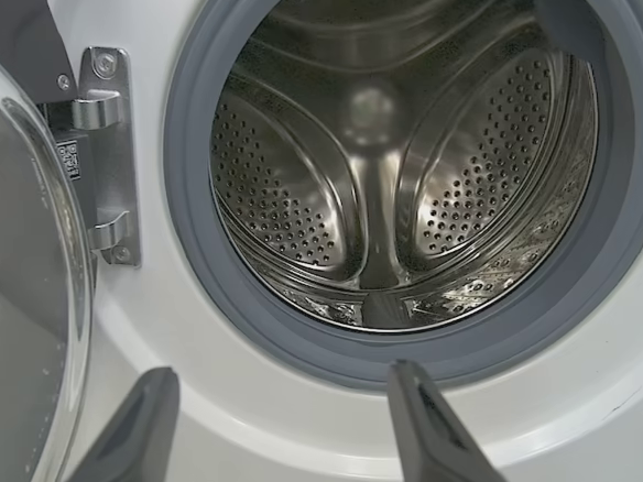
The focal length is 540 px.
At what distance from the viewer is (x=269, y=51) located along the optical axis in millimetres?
589

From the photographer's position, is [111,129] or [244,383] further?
[244,383]

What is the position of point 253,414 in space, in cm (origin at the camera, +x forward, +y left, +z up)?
(42.1, 5.5, -13.7)

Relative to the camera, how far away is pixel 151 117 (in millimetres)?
326

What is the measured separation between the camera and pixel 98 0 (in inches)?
11.74

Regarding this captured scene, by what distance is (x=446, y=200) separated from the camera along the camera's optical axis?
678mm

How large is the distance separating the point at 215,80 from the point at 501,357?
0.914 feet

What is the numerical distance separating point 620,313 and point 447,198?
12.07 inches

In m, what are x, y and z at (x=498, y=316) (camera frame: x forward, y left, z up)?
(0.426, -0.134, -0.059)

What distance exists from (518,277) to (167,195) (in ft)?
0.899

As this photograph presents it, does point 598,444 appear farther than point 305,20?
No

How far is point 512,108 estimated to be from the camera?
636 millimetres

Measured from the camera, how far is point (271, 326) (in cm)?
40.0

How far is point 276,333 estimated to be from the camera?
0.400m

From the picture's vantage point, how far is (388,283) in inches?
28.17

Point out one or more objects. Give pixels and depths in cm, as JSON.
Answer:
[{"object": "door hinge", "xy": [120, 165], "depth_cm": 33.1}]

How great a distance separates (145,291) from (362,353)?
171mm

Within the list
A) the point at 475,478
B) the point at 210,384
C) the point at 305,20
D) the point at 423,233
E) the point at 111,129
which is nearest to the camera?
the point at 475,478
